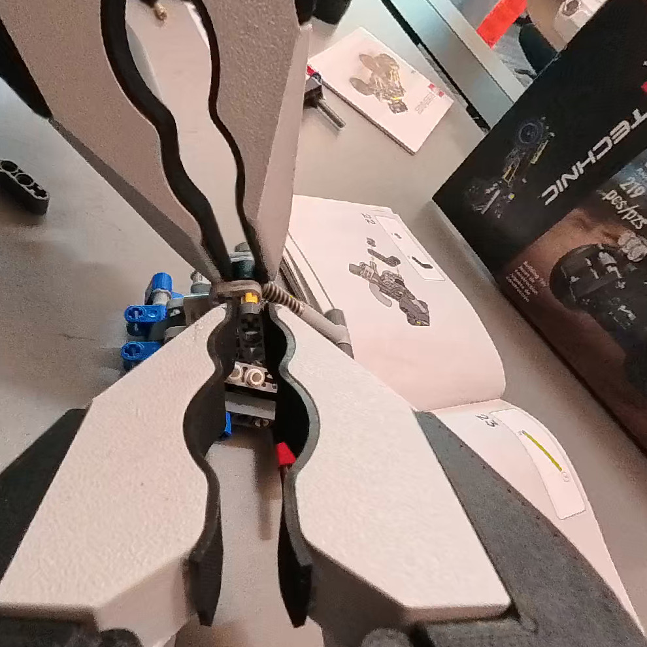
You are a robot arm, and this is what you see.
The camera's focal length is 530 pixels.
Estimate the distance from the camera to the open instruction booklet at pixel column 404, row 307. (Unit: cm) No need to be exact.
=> 27 cm
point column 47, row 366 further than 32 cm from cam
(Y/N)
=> N
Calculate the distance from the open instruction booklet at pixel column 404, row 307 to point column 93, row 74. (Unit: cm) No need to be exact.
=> 18 cm
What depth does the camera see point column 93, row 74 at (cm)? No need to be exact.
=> 11 cm
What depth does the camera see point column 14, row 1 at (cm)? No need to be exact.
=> 11 cm
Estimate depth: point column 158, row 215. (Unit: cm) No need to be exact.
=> 14 cm
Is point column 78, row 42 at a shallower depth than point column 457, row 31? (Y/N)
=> Y
